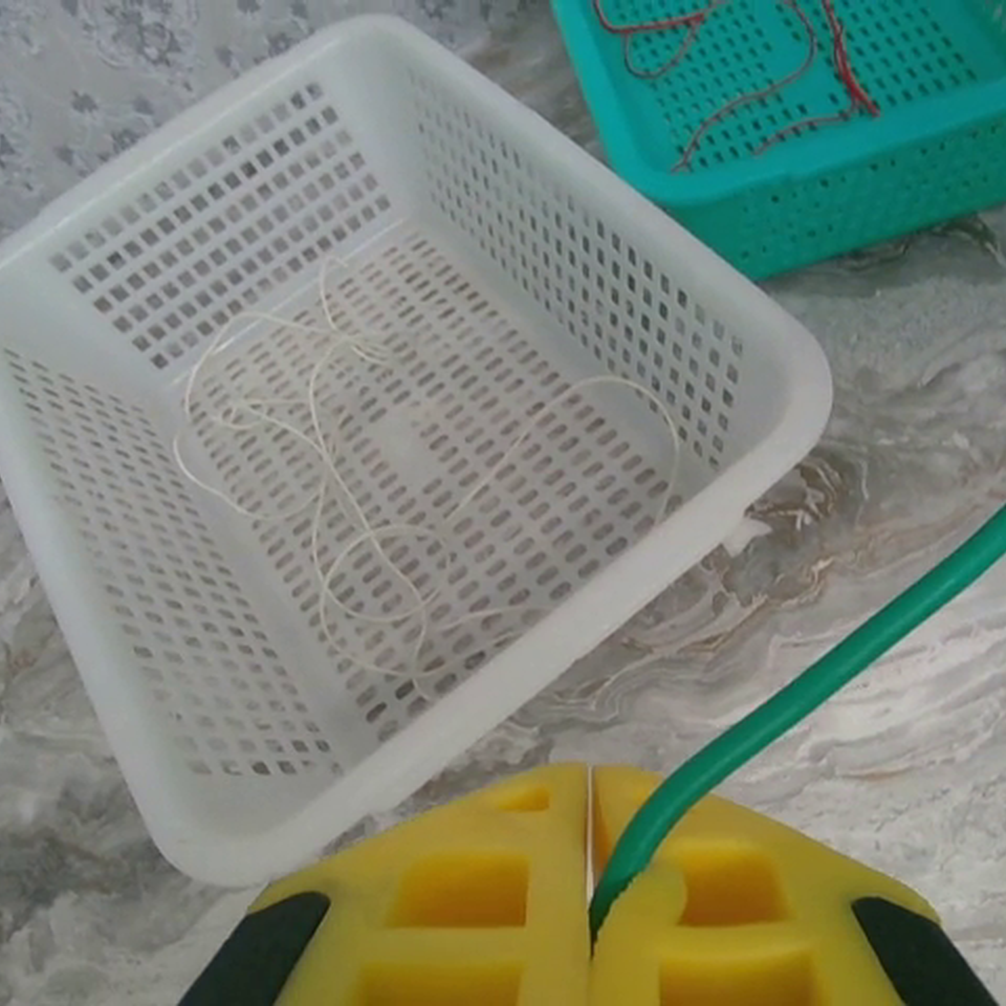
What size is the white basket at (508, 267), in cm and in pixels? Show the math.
Physical size ≈ 26.3 cm
Edges: (65, 630), (625, 187)
Size in the image = √((625 - 65)² + (630 - 187)²) = 714 px
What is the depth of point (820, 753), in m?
0.32
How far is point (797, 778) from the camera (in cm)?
31.4
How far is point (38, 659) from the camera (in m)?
0.41
